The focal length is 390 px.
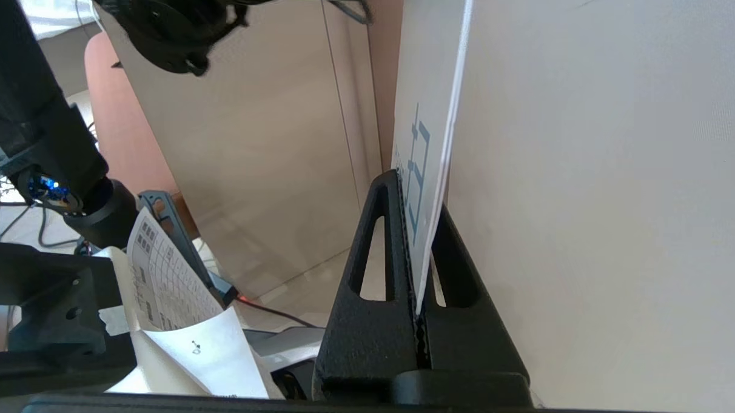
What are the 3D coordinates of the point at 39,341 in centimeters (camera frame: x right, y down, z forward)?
(-21.5, 8.8, 25.1)

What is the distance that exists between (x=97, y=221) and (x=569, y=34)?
0.616m

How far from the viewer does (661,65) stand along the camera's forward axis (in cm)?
30.7

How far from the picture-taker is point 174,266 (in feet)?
1.334

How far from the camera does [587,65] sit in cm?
36.2

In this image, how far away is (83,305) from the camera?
27.4 centimetres

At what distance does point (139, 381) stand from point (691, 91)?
0.457 meters

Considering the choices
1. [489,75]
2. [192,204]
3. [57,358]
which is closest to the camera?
[57,358]

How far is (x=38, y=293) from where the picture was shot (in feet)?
0.919

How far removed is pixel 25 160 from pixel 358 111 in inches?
20.11

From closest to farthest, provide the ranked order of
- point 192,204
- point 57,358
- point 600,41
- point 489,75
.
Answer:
point 57,358
point 600,41
point 489,75
point 192,204

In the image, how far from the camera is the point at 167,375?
0.908ft

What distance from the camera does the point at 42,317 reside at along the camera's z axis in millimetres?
266

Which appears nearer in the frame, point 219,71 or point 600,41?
point 600,41

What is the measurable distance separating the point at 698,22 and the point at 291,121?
56.5cm

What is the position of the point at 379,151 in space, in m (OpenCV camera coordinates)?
(0.027, -0.125, 0.891)

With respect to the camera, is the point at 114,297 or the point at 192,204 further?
the point at 192,204

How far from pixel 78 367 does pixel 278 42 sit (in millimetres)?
487

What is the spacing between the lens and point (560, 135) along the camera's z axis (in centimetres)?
43.0

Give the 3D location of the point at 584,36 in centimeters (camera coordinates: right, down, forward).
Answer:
(19.6, -15.4, 35.2)

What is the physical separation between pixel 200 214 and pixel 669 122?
2.567 feet

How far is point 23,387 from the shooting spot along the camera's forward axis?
0.228m

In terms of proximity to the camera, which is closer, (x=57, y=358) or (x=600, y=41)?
(x=57, y=358)
